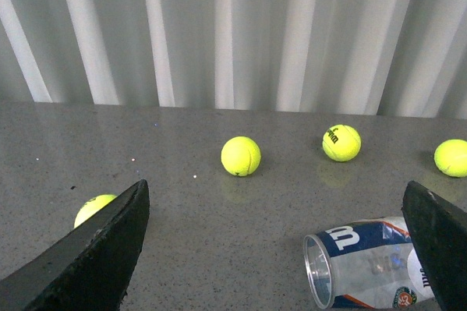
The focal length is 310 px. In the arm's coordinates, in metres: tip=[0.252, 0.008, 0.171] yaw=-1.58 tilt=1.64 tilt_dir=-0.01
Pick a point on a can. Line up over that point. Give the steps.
Can: at (362, 263)
Where the gripper would land: below the picture
Offset right in the picture ≈ 0.113 m
Offset up in the picture ≈ 0.131 m
Picture right, in the arm's axes = (cos(yaw), sin(yaw)) = (cos(-1.58), sin(-1.58)) = (-0.009, -1.000)
Picture up, in the arm's axes = (-sin(yaw), cos(yaw)) = (1.000, -0.009)
Move = offset right × picture right + offset up × picture up = 0.113 × (-0.009, -1.000) + 0.131 × (1.000, -0.009) = (0.130, -0.114) m
Target = tip + move = (0.252, 0.008) + (0.130, -0.114) = (0.382, -0.106) m
Length of the move = √(0.130² + (-0.114)²) = 0.173 m
Lined up before moving (within 0.02 m)? 0.173 ≥ 0.02, so no
